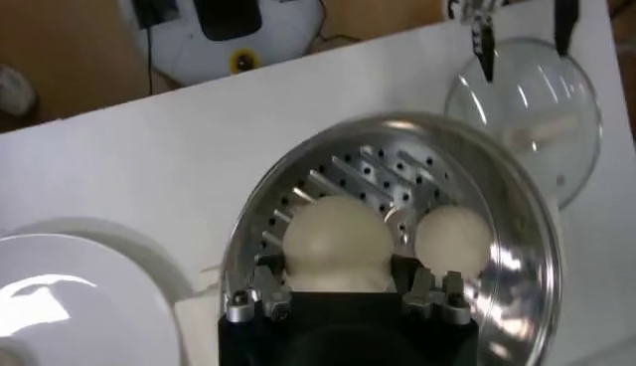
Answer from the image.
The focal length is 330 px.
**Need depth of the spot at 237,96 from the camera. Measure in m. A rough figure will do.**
Somewhere near 0.45 metres.

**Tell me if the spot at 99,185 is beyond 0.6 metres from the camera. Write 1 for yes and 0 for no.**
0

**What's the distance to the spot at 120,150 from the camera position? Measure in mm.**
Its depth is about 422 millimetres.

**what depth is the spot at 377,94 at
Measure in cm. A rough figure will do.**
The camera is 48 centimetres from the spot at 377,94.

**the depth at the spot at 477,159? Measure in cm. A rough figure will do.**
32 centimetres from the camera.

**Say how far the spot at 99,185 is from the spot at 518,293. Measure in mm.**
Approximately 501 millimetres.

